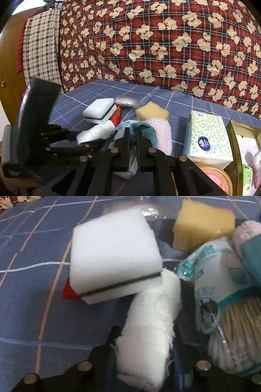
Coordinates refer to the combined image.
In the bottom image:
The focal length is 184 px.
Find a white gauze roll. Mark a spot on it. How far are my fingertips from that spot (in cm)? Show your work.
Where the fingertips would meet: pixel (144, 332), depth: about 13.1 cm
White gauze roll: pixel (149, 335), depth: about 9.5 cm
Forward = object depth - fingertip depth = 9.5 - 13.1 = -3.6 cm
Right of the fingertips: about 0.3 cm
Down from the fingertips: about -0.8 cm
Total distance = sqrt(forward^2 + right^2 + down^2) = sqrt((-3.6)^2 + 0.3^2 + (-0.8)^2) = 3.7 cm
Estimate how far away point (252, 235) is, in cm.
12.0
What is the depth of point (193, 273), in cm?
12.8
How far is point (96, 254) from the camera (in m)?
0.103
